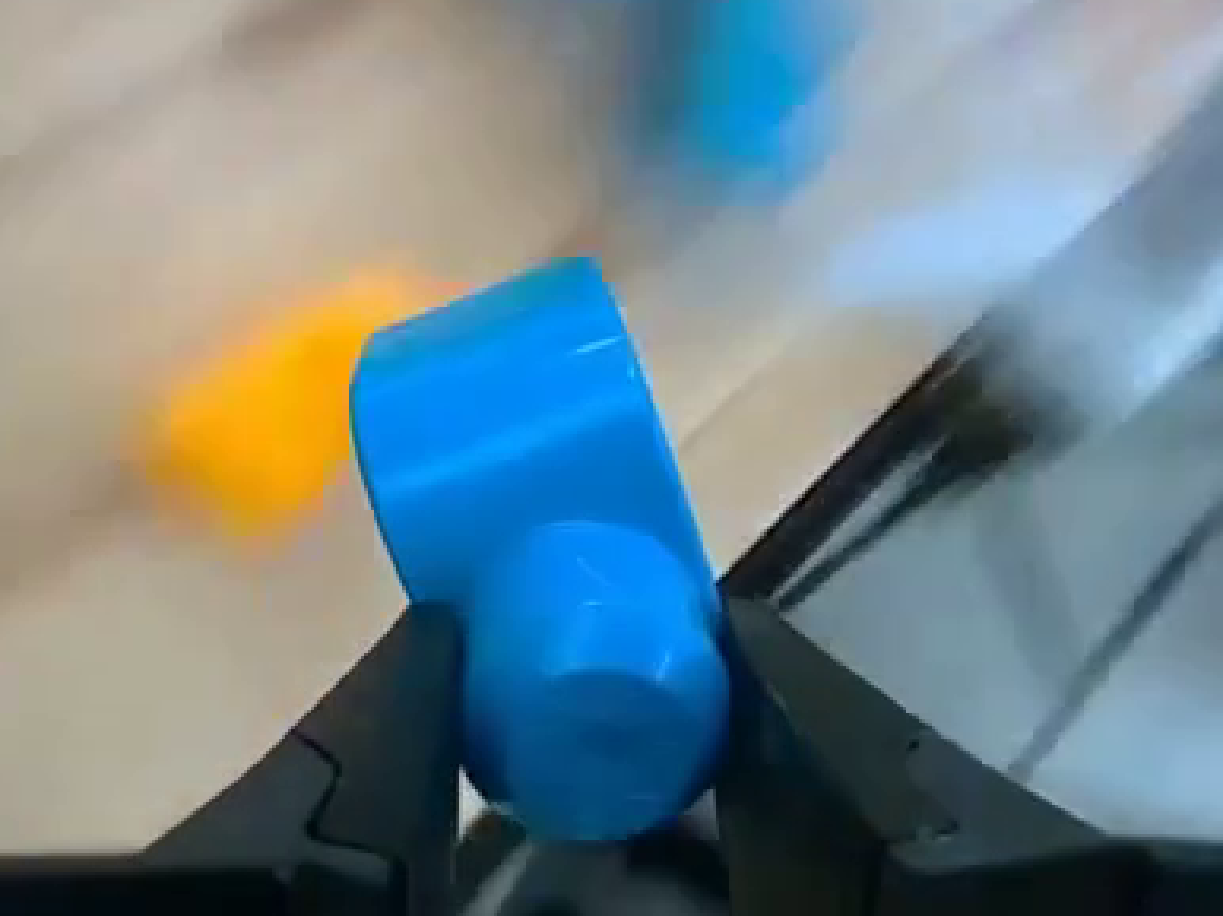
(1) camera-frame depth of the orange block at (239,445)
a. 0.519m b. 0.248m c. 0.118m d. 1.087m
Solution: b
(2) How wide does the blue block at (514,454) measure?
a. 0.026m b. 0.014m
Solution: a
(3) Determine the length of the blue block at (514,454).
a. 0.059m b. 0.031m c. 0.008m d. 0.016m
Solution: a
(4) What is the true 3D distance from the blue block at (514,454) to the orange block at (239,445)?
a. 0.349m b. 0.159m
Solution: b
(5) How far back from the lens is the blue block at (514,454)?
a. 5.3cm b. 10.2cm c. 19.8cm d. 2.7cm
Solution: b
